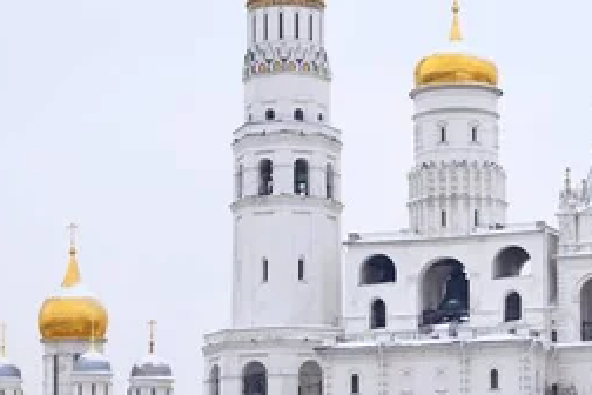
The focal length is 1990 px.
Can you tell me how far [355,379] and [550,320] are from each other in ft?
26.9

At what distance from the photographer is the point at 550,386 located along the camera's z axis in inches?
3080

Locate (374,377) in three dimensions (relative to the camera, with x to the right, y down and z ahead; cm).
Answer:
(310, 709, 7827)

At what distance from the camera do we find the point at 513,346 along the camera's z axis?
7600 centimetres

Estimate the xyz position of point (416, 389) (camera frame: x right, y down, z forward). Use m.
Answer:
(4.75, 7.52, 77.81)

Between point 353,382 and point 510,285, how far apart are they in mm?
7413

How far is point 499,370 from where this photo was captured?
251ft

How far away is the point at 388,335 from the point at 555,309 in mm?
6768

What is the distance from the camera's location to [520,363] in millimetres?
75958

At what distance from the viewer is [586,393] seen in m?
77.9

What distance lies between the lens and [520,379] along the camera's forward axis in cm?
7575

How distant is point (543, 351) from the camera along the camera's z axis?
78116mm

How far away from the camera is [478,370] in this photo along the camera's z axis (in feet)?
252

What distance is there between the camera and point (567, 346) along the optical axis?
7852 centimetres

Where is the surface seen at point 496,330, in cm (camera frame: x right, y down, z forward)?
(789, 521, 7785)
